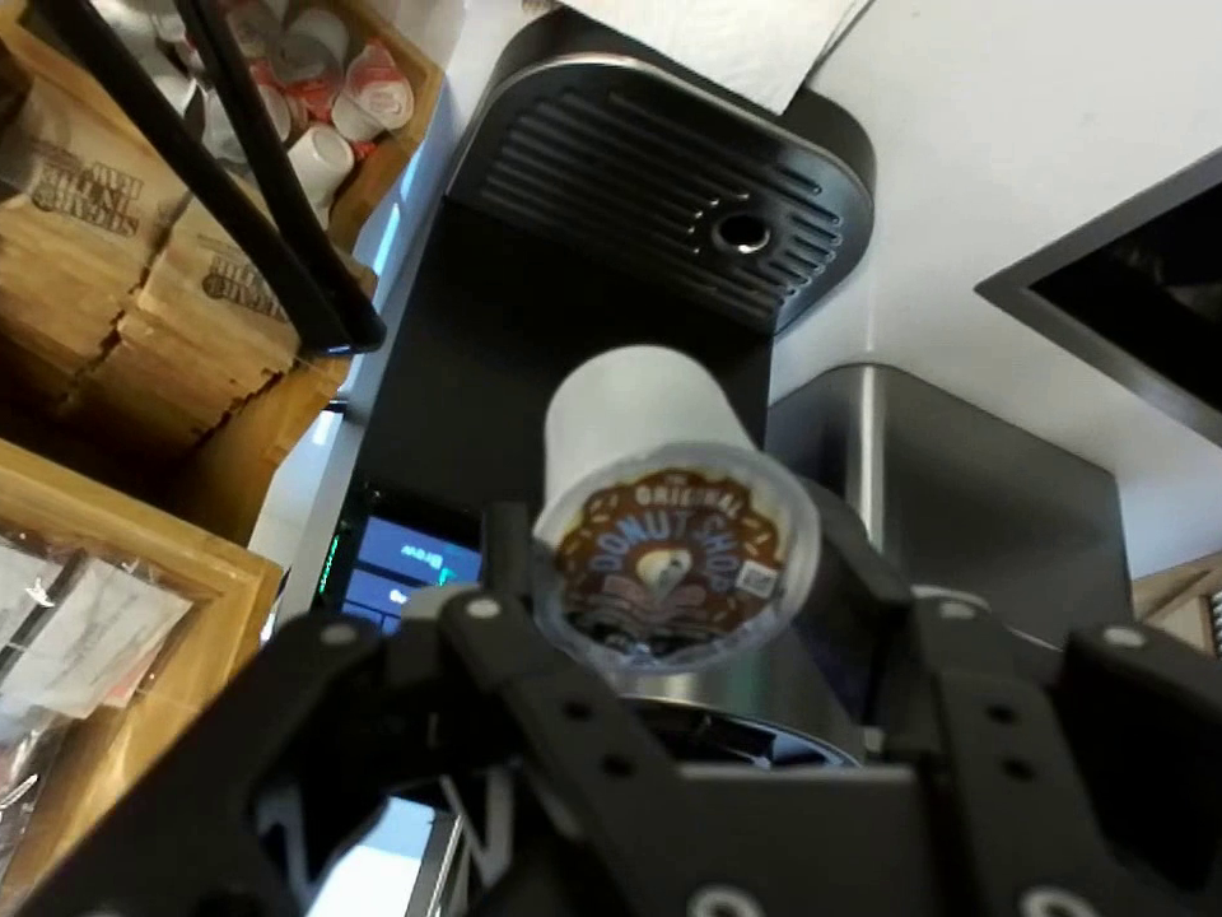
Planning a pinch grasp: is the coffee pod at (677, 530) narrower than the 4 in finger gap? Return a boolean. true
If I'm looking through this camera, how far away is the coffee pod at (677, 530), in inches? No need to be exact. Maybe 6 in.
